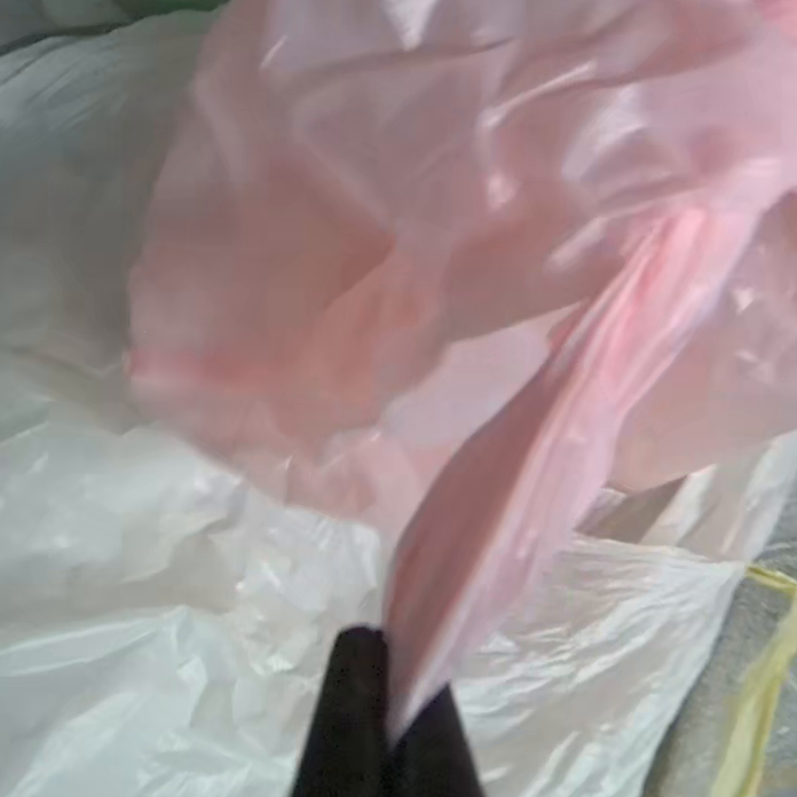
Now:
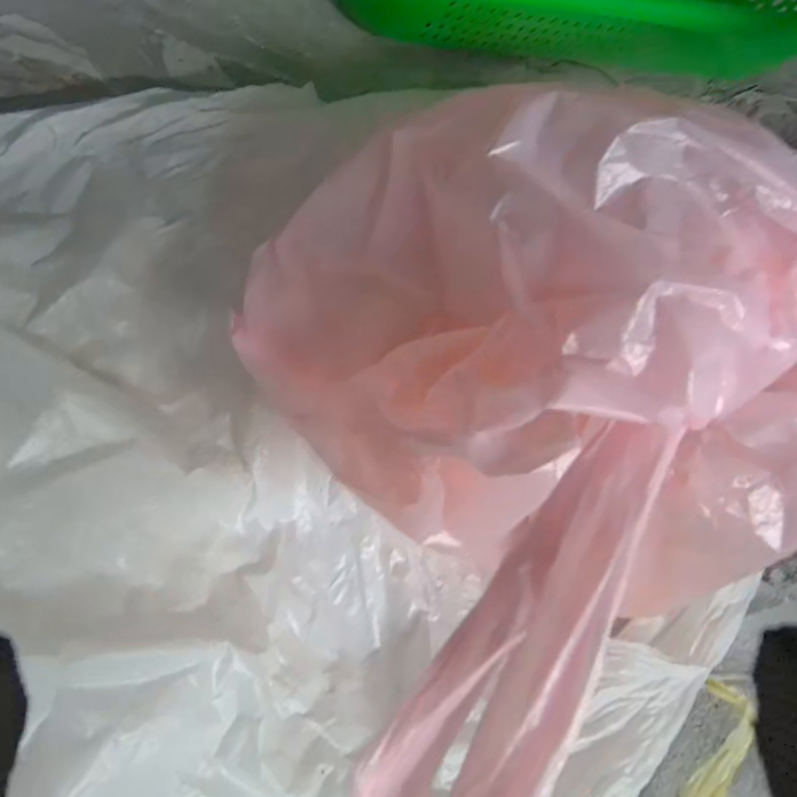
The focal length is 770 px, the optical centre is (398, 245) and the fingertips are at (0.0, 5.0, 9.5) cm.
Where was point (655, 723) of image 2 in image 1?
[687, 629]
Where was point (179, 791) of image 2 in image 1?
[149, 770]
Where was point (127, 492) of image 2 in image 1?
[56, 465]
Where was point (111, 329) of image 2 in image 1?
[23, 297]
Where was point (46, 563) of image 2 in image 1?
out of view
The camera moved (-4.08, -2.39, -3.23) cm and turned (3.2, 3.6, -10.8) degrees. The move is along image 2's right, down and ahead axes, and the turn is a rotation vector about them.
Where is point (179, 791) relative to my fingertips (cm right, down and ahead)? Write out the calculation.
In image 1: (149, 770)
Lens distortion: small
With the camera's turn undone = (149, 770) rotated by (-3.2, -3.6, 10.8) degrees = (-22, 786)
Disparity in x = -22 - 179 = -201 px
Pixels from centre = -22 - 398 = -420 px
Depth = (focal length × move right - pixels from centre × move ahead) / disparity = (770 × (-4.08) - (-420) × (-3.23)) / (-201) = (-3141.6 - 1356.6) / (-201) = -4498.2 / (-201) = 22.4 cm
Right of the camera ≈ -6.4 cm
Down from the camera ≈ 14.9 cm
Offset = (right, down, depth) - fingertips = (-6.4, 14.9, 22.4) - (0.0, 5.0, 9.5) = (-6.4, 9.9, 12.9) cm
Would the fingertips close on that exact spot? no
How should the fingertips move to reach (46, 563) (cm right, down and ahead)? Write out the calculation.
In image 1: out of view, so can't triangulate
Depth by eye ≈ 22.5 cm
Right of the camera ≈ -10.3 cm
Down from the camera ≈ 8.8 cm
Offset = (right, down, depth) - fingertips = (-10.3, 8.8, 22.5) - (0.0, 5.0, 9.5) = (-10.3, 3.8, 13.0) cm
Would the fingertips close on that exact spot? no
